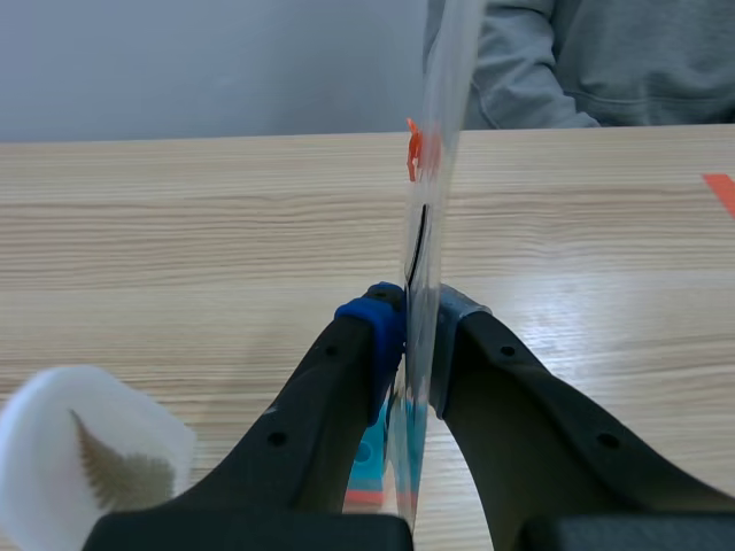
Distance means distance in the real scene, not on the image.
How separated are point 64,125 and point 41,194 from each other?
40.9cm

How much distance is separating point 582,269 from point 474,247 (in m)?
0.067

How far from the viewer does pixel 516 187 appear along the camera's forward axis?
32.6cm

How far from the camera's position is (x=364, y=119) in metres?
0.758

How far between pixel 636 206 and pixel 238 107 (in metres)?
0.604

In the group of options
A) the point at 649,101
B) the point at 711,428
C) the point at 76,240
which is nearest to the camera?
the point at 711,428

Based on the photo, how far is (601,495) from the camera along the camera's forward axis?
0.061 m

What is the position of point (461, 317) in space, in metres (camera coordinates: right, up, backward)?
(0.021, -0.008, -0.107)

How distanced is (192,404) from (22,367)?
3.91 inches

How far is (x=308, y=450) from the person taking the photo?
6.7 cm

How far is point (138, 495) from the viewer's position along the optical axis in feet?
0.538

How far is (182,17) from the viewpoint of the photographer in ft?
2.005

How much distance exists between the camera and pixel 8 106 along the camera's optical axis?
0.613 meters

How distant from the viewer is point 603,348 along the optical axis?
0.804ft

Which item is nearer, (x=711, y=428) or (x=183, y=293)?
(x=711, y=428)

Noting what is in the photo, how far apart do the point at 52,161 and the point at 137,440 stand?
11.34 inches

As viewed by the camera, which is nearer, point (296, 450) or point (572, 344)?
point (296, 450)

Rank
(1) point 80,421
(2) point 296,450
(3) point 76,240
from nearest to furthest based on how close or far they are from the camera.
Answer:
(2) point 296,450
(1) point 80,421
(3) point 76,240

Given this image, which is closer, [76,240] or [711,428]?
[711,428]

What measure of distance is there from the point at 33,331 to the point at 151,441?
132mm

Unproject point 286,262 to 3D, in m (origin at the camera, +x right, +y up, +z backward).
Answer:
(-0.054, 0.015, -0.285)

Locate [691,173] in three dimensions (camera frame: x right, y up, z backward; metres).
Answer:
(0.240, 0.084, -0.334)

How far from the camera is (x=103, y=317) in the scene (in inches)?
10.25
